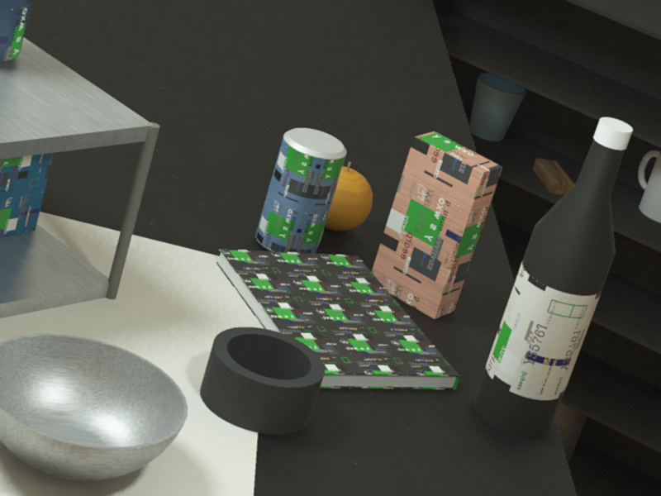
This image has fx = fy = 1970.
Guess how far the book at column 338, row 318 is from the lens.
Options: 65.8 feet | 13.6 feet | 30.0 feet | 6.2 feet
6.2 feet
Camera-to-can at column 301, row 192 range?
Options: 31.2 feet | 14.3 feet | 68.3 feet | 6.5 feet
6.5 feet
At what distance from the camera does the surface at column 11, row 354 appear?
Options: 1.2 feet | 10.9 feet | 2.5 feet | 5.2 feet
5.2 feet
